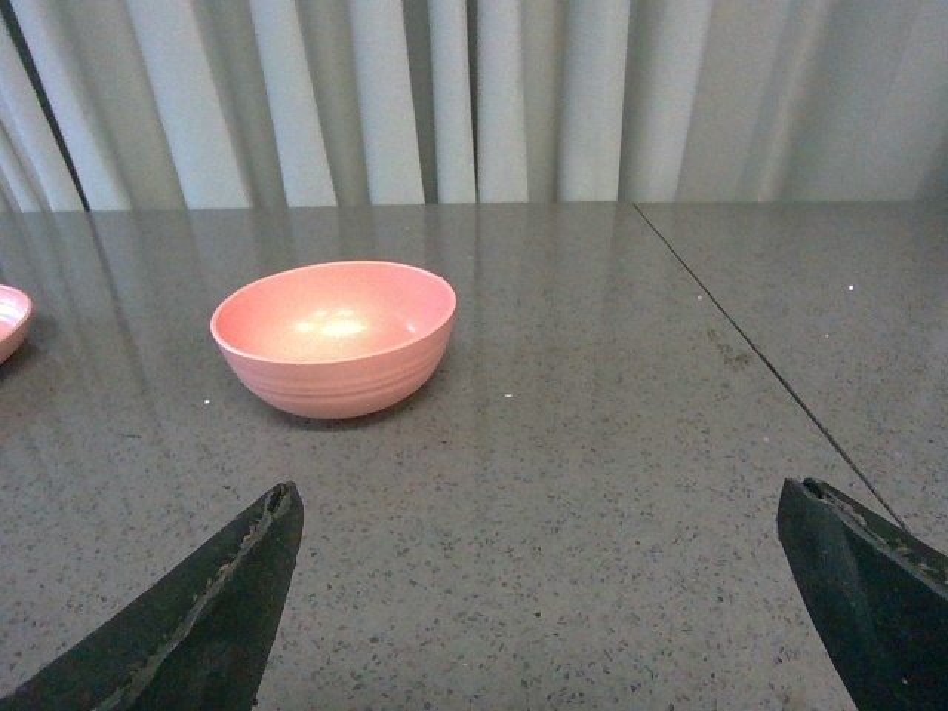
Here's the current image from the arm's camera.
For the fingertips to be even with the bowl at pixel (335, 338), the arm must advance 27.1 cm.
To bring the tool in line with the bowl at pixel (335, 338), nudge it left.
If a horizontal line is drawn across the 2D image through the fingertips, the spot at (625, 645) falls below it.
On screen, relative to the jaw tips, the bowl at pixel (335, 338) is higher.
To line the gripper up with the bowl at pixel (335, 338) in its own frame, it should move 10.1 cm left and 11.2 cm down.
